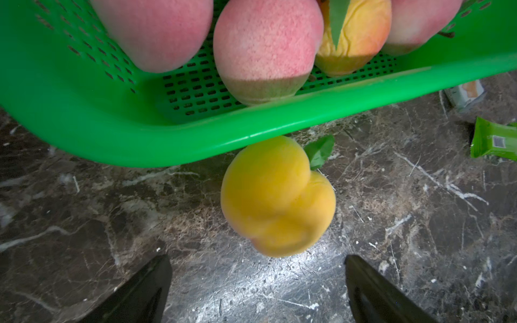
Going straight from the bright green perforated plastic basket at (x=76, y=92) to the yellow peach at (x=277, y=197) covers 109 mm.
The real width of the yellow peach at (x=277, y=197) is roughly 60 mm.
Measured from the camera, the yellow peach at (x=277, y=197) is 105 mm away.
